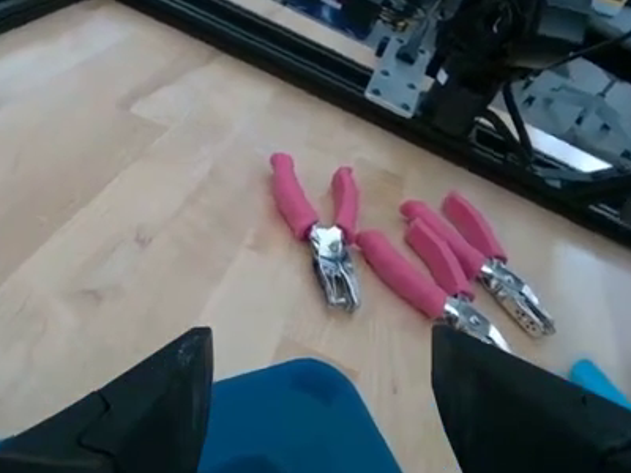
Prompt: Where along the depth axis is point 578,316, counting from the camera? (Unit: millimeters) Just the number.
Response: 405

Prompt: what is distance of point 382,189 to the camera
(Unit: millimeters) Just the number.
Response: 430

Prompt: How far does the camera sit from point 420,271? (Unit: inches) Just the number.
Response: 13.5

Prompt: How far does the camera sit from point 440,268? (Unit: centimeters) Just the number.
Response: 36.2

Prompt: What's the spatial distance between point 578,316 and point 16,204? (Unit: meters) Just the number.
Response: 0.400

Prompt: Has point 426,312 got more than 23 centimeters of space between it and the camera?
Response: Yes.

